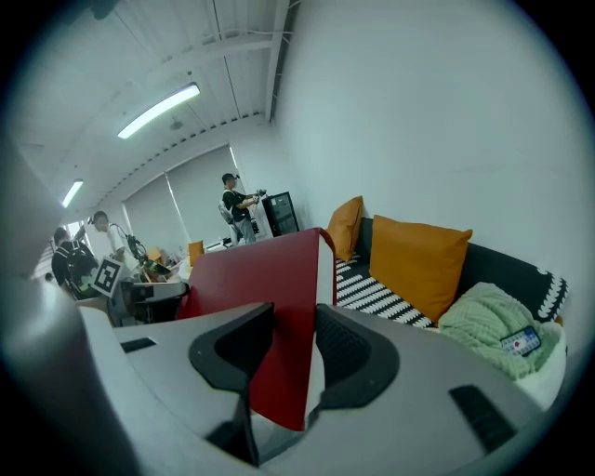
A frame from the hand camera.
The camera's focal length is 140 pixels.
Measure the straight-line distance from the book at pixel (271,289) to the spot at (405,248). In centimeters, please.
Approx. 65.0 centimeters.
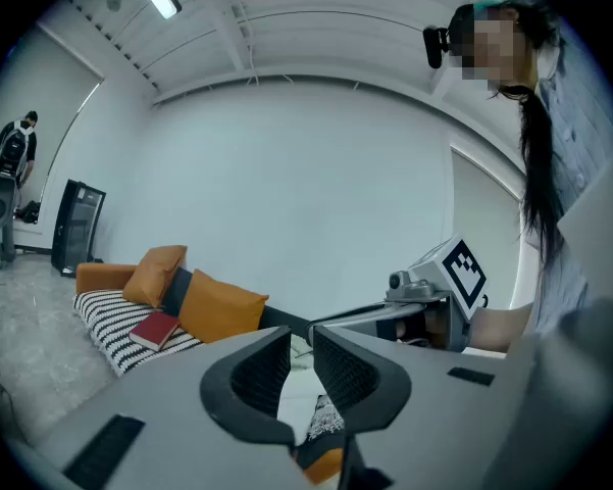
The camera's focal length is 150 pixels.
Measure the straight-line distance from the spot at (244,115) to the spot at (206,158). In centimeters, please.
Approx. 51.6 centimeters.
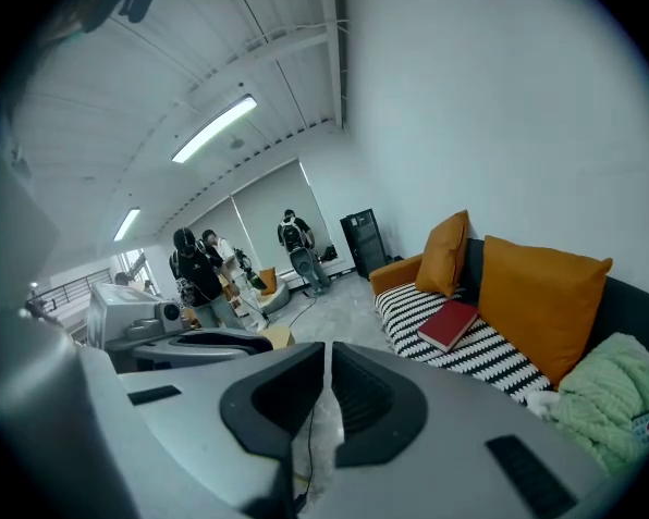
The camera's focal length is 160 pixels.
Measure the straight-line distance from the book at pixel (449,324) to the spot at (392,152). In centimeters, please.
Approx. 162.6 centimeters.
